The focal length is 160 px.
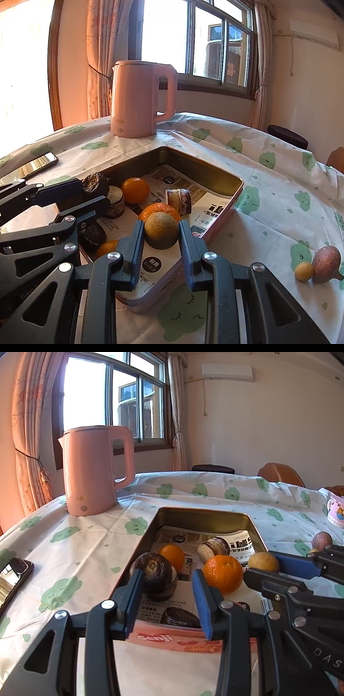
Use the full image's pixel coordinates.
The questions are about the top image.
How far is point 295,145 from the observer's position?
58.57 inches

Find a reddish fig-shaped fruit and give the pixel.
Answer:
[326, 261]

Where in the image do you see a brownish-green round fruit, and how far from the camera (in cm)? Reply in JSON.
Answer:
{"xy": [161, 230], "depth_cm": 10.0}

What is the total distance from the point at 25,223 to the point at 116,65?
1.322 feet

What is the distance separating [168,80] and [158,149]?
0.222m

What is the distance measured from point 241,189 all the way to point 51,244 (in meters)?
0.199

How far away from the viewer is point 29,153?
0.284 m

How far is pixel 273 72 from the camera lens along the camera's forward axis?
1.718 metres

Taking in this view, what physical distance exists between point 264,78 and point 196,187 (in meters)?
2.273

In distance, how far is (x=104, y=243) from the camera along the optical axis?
0.438 ft

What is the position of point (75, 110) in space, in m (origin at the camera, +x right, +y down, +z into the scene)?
(-0.610, -0.407, 0.864)

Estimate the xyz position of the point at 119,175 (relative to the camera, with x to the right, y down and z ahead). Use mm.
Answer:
(-74, 4, 222)

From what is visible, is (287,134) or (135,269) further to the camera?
(287,134)

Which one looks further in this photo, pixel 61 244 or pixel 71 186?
pixel 71 186

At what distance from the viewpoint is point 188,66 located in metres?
1.247

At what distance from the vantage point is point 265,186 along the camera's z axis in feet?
0.906

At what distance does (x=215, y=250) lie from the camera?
6.23 inches

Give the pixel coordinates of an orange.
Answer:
(158, 210)

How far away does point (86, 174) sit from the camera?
0.842ft

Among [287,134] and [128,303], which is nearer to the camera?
[128,303]
